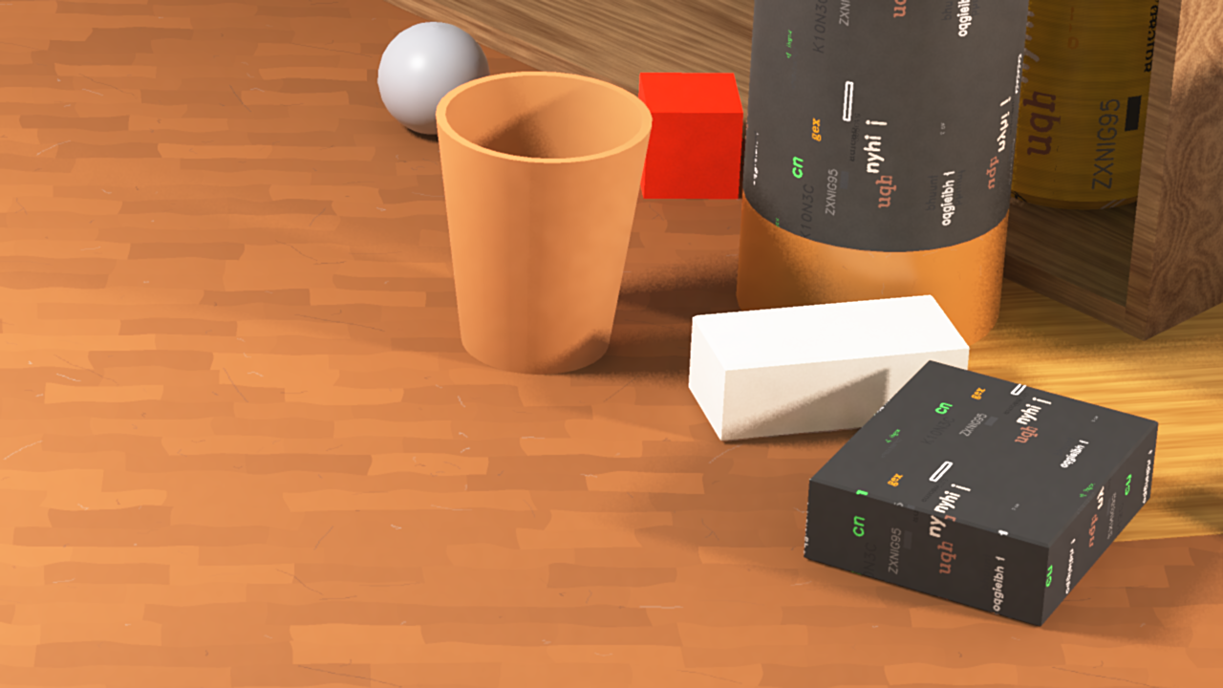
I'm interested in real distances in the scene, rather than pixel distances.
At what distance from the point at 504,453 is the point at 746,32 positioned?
32.3 centimetres

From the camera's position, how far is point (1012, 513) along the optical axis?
4.361ft

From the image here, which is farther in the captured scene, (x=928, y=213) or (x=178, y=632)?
(x=928, y=213)

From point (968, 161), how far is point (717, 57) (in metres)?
0.230

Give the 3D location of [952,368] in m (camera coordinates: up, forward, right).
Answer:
(-0.008, 1.409, 0.106)

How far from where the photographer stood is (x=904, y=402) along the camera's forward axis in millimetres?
1387

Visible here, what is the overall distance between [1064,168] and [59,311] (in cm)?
34.5

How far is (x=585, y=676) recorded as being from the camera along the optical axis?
129.3 centimetres

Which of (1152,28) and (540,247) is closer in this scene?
(540,247)

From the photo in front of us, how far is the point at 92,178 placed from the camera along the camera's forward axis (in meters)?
1.567

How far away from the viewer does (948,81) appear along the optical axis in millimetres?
1428

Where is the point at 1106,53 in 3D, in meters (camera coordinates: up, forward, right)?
(0.098, 1.524, 0.167)

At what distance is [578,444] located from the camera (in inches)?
55.65

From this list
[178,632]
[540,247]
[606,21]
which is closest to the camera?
[178,632]

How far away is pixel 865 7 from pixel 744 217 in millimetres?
103

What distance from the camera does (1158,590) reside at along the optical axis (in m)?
1.350

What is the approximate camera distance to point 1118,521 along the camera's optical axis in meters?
1.372
